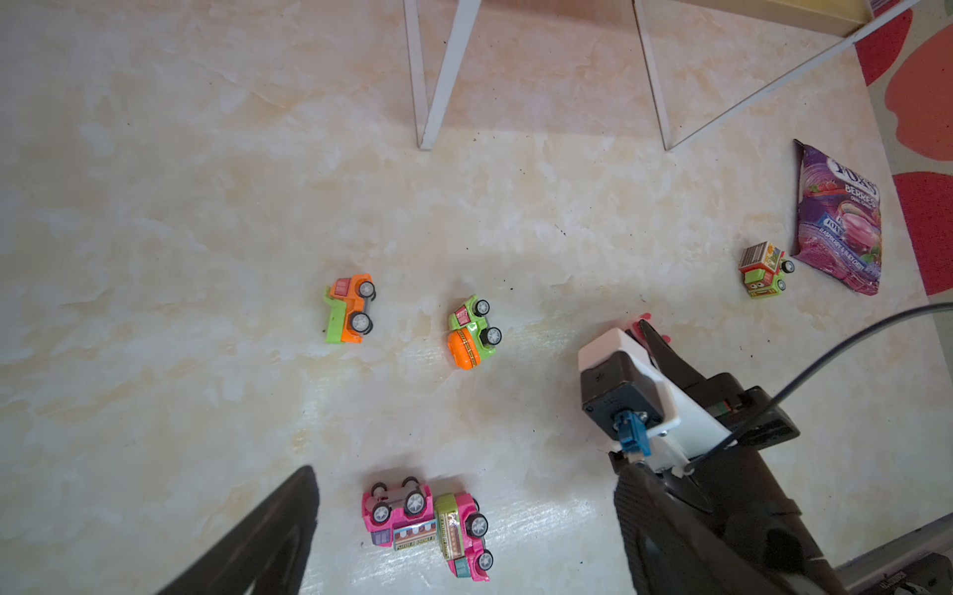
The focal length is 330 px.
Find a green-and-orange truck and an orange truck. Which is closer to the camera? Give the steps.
Green-and-orange truck: pixel (471, 331), depth ≈ 25.7 cm
Orange truck: pixel (351, 309), depth ≈ 23.3 cm
Compare the depths: 23.3 < 25.7
Closer: orange truck
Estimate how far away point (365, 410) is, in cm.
24.9
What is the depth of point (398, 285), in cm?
27.2
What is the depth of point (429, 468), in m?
0.255
